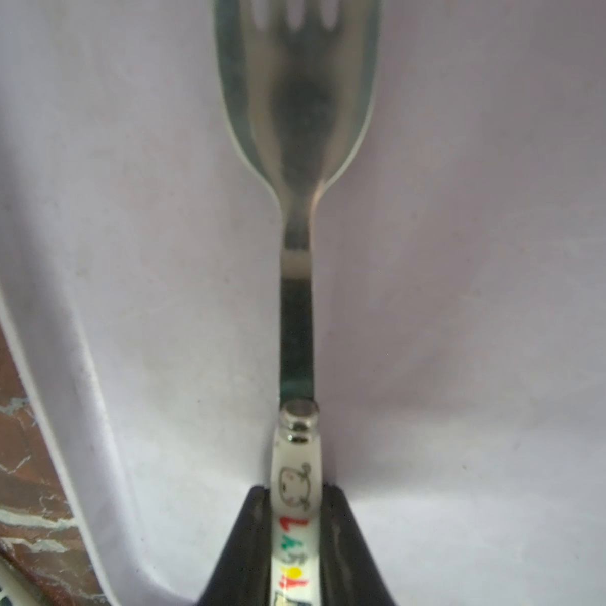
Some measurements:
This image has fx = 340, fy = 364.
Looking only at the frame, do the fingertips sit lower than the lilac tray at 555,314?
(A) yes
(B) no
(A)
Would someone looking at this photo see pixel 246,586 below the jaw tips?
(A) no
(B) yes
(B)
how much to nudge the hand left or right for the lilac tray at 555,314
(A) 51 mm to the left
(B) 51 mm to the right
(B)
